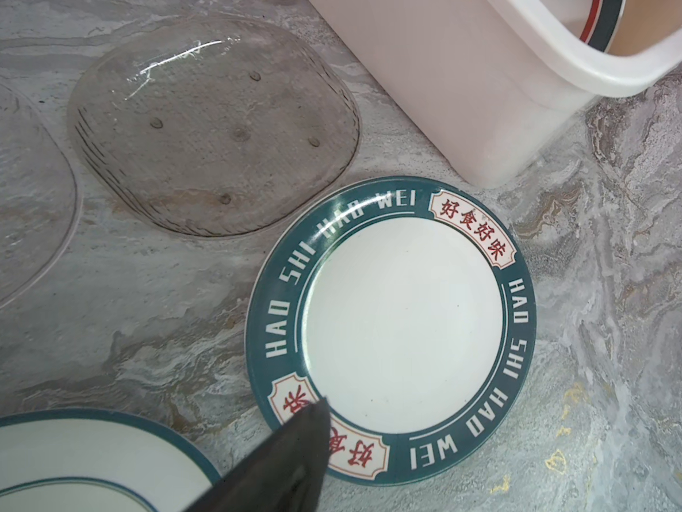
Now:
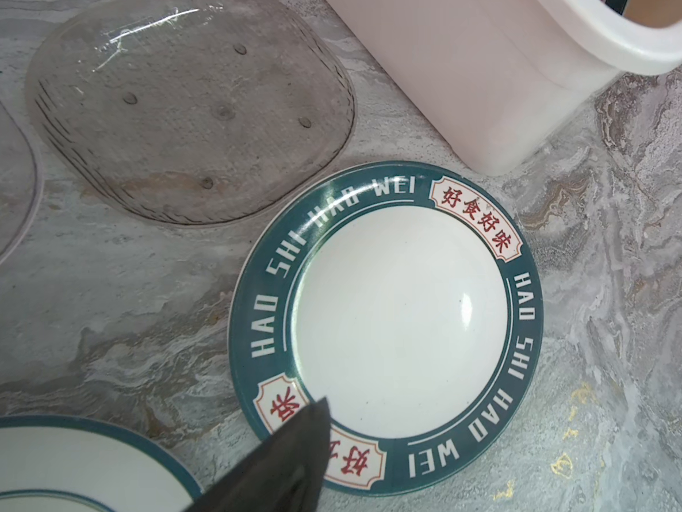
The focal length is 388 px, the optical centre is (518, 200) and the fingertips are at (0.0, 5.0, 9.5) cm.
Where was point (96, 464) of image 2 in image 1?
[127, 455]
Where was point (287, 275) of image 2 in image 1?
[298, 282]
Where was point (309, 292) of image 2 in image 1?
[318, 297]
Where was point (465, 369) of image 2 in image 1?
[463, 369]
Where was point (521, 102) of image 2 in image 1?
[511, 121]
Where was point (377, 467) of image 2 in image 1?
[381, 459]
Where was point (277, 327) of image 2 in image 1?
[289, 330]
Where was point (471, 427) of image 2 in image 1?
[468, 424]
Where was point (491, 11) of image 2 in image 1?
[481, 42]
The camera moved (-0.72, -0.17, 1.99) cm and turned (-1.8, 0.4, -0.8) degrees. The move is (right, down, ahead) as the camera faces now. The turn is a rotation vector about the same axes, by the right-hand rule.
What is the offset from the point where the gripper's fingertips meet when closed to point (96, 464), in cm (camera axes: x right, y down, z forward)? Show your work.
In image 1: (127, 455)
Lens distortion: small
Corrected for the turn = (127, 455) rotated by (1.8, -0.4, 0.8) degrees = (126, 434)
Disparity in x = 126 − 96 = 30 px
Pixels from centre = 126 − 518 = -392 px
Depth = (focal length × move right − pixels from centre × move ahead) / disparity = (388 × (-0.72) − (-392) × 1.99) / 30 = (-279.36 − (-780.08)) / 30 = 500.72 / 30 = 16.7 cm
Right of the camera ≈ -18.3 cm
Down from the camera ≈ 10.7 cm
From the fingertips = (right, down, depth) − fingertips = (-18.3, 10.7, 16.7) − (0.0, 5.0, 9.5) = (-18.3, 5.7, 7.2) cm
If I closed now, would that point be between the fingertips? no
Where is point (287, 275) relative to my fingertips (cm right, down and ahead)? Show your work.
In image 1: (298, 282)
Lens distortion: small
Corrected for the turn = (298, 282) rotated by (1.8, -0.4, 0.8) degrees = (295, 267)
Disparity in x = 295 − 287 = 8 px, too small to triangulate
Depth by eye ≈ 22.4 cm
Right of the camera ≈ -13.4 cm
Down from the camera ≈ 4.1 cm
From the fingertips = (right, down, depth) − fingertips = (-13.4, 4.1, 22.4) − (0.0, 5.0, 9.5) = (-13.4, -0.9, 12.9) cm
If I closed now, would that point be between the fingertips? no
